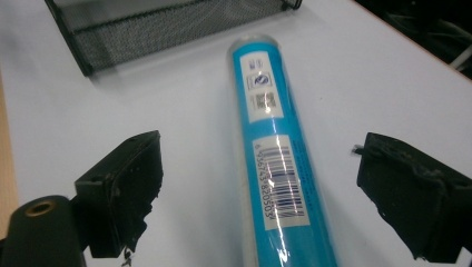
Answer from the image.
Tell me how wide the barcode label near 282,200 is. Use millimeters. No need to be exact. Say it as you would aloud.
Answer: Twenty-five millimetres.
Compute the real length of the barcode label near 282,200. Use millimeters. No need to be exact. Say it as you would aloud.
Answer: Fifty-nine millimetres.
At what distance from the camera does the barcode label near 282,200 appear in millimeters? No need to be exact. Say it as you would aloud.
Answer: One hundred forty-five millimetres.
